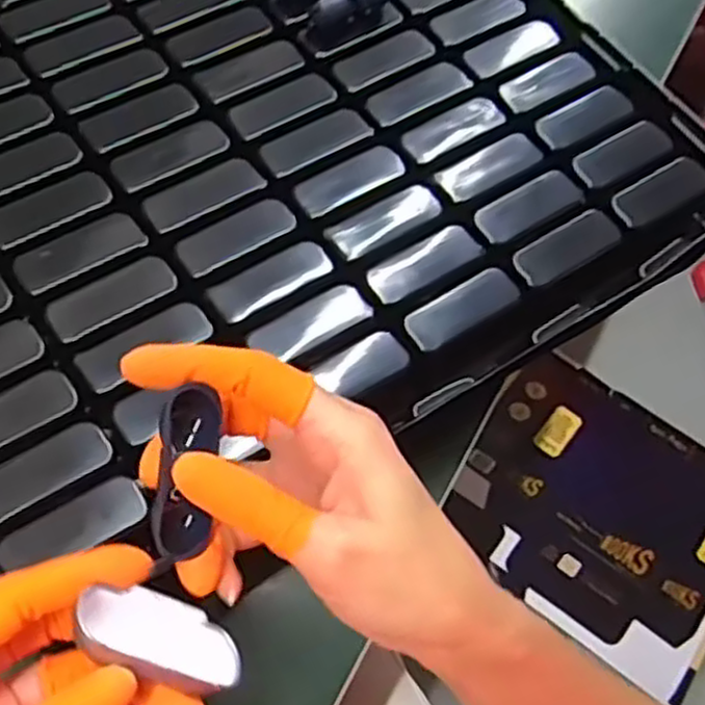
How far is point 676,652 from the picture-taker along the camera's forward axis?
96.4 cm

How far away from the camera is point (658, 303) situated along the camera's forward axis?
4.949 ft

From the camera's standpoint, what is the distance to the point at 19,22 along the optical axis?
18.01 inches

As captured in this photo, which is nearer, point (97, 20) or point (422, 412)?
point (422, 412)

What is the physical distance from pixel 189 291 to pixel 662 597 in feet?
2.774

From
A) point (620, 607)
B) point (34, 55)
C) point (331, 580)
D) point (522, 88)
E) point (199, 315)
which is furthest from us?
point (620, 607)

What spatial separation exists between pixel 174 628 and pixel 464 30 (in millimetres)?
407

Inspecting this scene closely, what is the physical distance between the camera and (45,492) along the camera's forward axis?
31.5 centimetres

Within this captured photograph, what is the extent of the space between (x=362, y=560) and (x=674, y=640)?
0.884 meters

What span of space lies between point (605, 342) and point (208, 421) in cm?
142.0

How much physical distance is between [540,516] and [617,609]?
14.5 cm

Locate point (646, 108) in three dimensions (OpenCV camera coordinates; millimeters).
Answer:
(166, -136, 512)

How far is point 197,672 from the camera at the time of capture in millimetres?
234

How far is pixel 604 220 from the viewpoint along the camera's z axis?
0.453 m

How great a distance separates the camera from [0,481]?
12.30 inches

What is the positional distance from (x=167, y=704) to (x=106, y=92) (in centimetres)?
33.7

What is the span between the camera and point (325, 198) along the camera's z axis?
16.74 inches

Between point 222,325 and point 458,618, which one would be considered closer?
point 458,618

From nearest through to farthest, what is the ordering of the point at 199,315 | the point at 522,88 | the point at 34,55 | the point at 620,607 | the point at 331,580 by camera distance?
the point at 331,580
the point at 199,315
the point at 34,55
the point at 522,88
the point at 620,607

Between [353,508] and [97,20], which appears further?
[97,20]

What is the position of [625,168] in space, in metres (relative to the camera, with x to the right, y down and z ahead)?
(0.145, -0.095, 0.473)

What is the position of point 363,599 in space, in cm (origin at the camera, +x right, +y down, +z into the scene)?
(0.3, 7.8, 24.0)

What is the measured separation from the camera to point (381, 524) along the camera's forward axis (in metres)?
0.244
